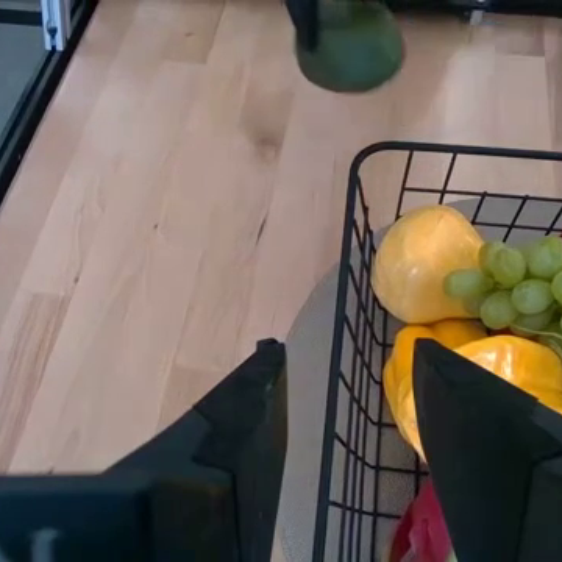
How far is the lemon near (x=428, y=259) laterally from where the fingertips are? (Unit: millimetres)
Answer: right by 63 mm
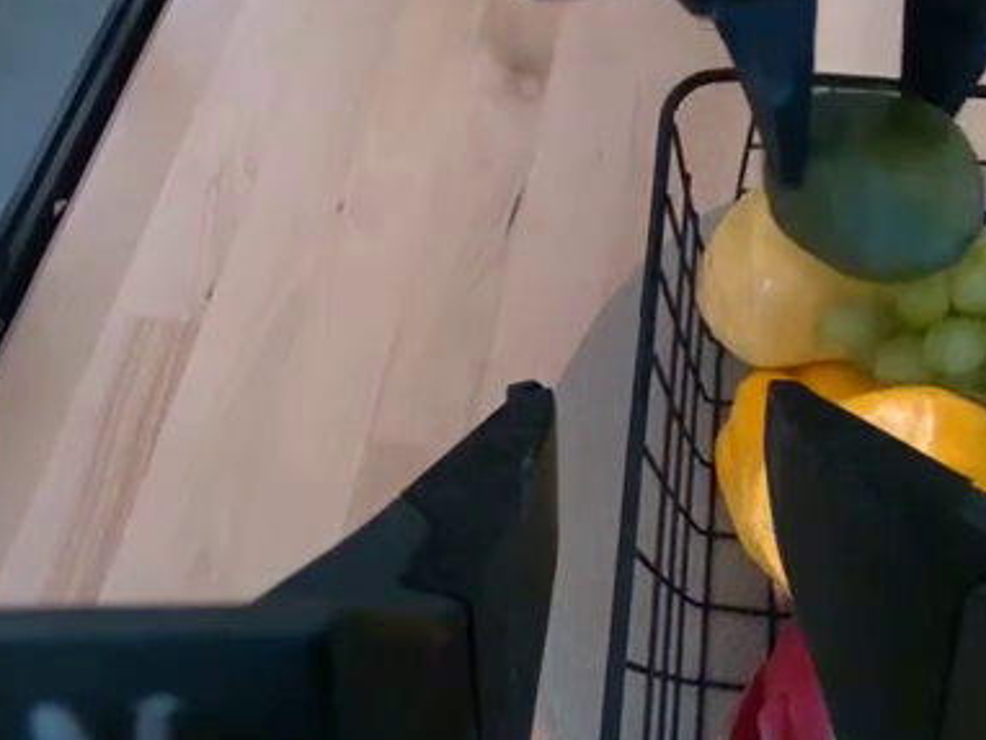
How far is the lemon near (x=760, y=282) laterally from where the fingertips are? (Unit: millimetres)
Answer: right by 53 mm
